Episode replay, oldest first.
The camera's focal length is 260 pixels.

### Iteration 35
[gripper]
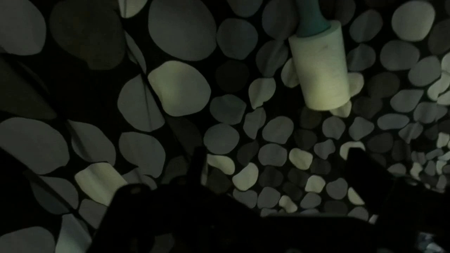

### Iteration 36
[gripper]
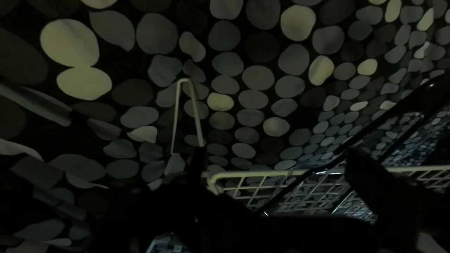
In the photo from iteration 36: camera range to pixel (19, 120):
12.7 inches
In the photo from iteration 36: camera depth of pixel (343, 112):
17.7 inches
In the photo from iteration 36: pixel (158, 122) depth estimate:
16.8 inches
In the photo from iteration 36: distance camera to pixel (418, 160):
27.5 inches
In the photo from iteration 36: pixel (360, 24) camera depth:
12.8 inches
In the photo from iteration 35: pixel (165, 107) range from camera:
14.1 inches
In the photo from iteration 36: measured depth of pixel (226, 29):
12.2 inches
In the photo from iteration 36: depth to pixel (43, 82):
11.4 inches
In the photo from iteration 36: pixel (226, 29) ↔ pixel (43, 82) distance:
8.6 inches
